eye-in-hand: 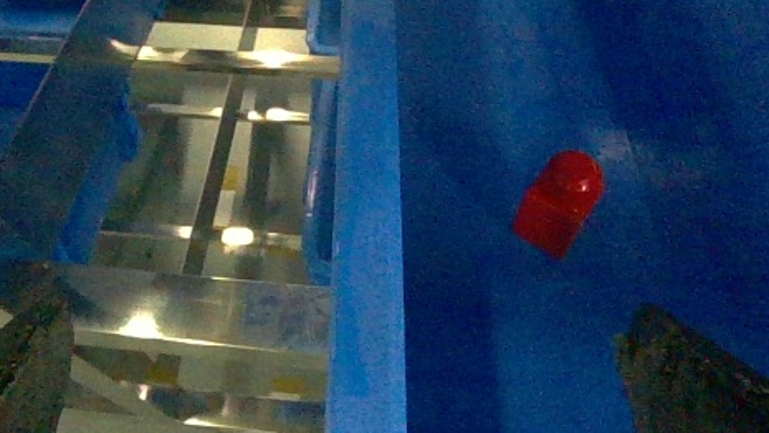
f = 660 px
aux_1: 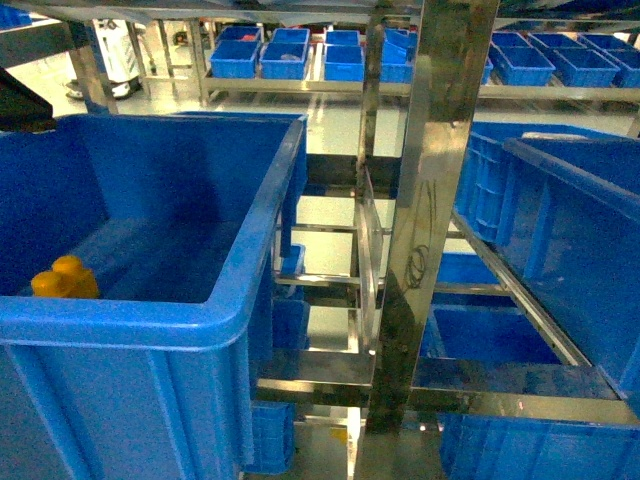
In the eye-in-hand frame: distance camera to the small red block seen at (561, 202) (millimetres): 332
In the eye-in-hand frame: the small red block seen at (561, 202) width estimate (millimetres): 31
